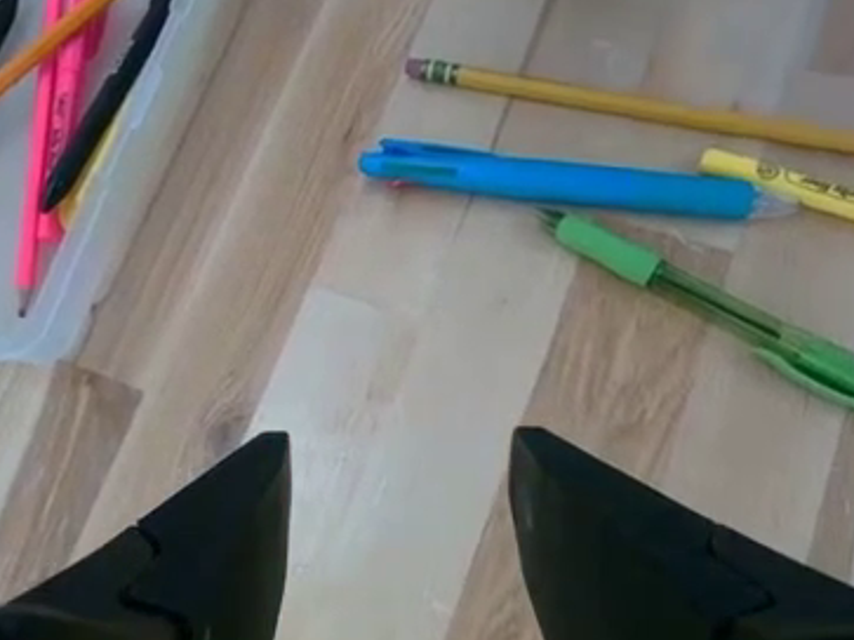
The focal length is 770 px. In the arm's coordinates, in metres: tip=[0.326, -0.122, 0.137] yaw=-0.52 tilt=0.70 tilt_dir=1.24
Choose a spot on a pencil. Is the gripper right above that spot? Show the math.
Pencil: pixel (683, 116)
Spot straight below the gripper: (441, 543)
Offset right in the image ≈ 0.091 m
Offset up in the image ≈ 0.142 m
Image right, in the arm's axes = (cos(yaw), sin(yaw)) = (cos(-0.52), sin(-0.52)) = (0.868, -0.497)
Image up, in the arm's axes = (-sin(yaw), cos(yaw)) = (0.497, 0.868)
Move = offset right · image right + offset up · image up = 0.091 · (0.868, -0.497) + 0.142 · (0.497, 0.868) = (0.150, 0.078) m
New position = tip + move = (0.326, -0.122) + (0.150, 0.078) = (0.476, -0.044) m
Distance to move = √(0.150² + 0.078²) = 0.169 m
Lined up (within 0.02 m)? 0.169 ≥ 0.02, so no
